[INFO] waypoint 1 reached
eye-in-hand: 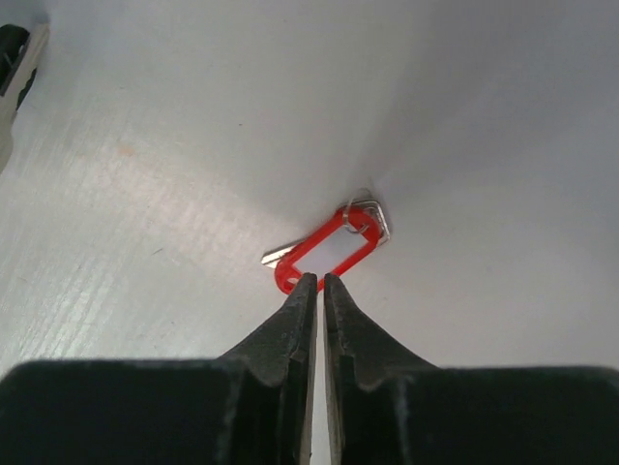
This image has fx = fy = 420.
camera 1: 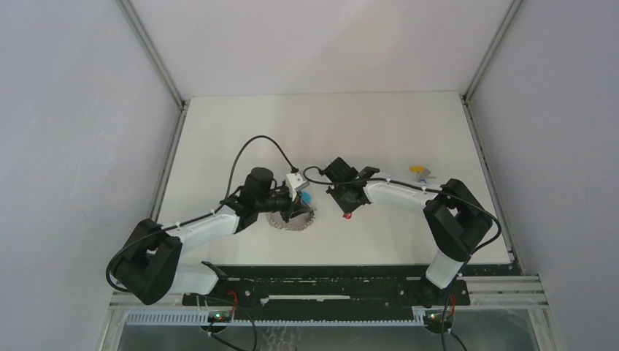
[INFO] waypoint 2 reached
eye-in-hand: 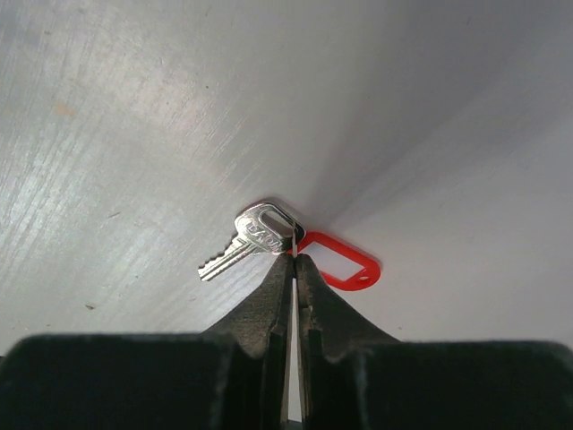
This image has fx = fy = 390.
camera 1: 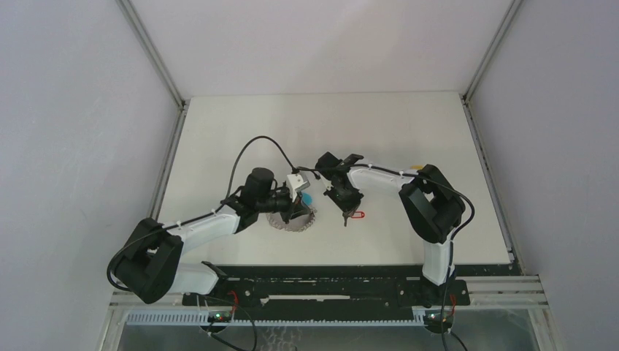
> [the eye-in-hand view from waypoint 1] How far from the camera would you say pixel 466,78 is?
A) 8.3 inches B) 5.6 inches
B) 5.6 inches
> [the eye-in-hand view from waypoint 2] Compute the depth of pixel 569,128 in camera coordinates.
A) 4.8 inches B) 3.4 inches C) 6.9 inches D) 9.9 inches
A) 4.8 inches
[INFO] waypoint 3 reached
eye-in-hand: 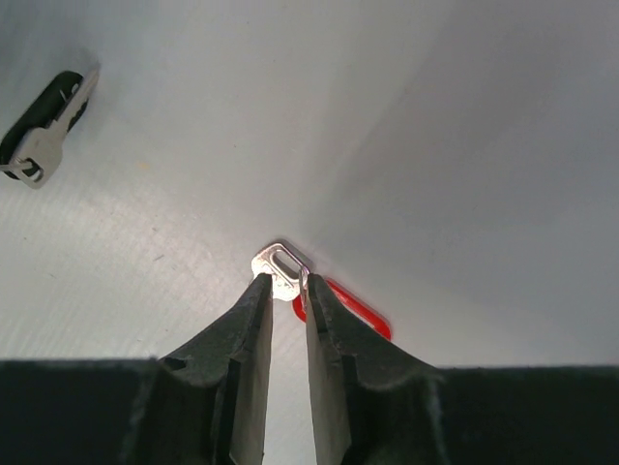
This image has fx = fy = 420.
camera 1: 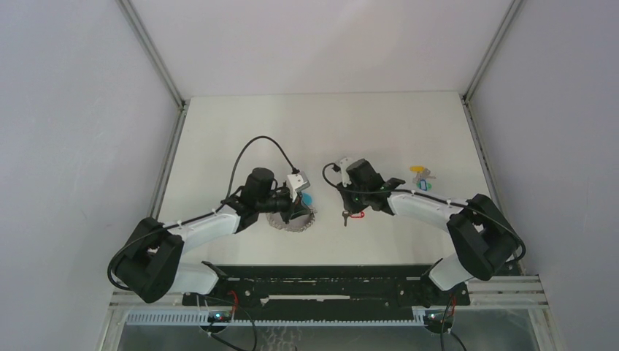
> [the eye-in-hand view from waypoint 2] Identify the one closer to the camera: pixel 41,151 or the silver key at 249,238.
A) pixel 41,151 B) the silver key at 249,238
A) pixel 41,151
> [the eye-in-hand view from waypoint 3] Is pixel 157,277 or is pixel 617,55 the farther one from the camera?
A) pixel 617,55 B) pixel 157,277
B) pixel 157,277
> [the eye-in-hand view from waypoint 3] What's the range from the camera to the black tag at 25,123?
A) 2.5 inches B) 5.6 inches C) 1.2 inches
B) 5.6 inches
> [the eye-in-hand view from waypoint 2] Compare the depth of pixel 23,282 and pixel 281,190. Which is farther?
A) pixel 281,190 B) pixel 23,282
B) pixel 23,282
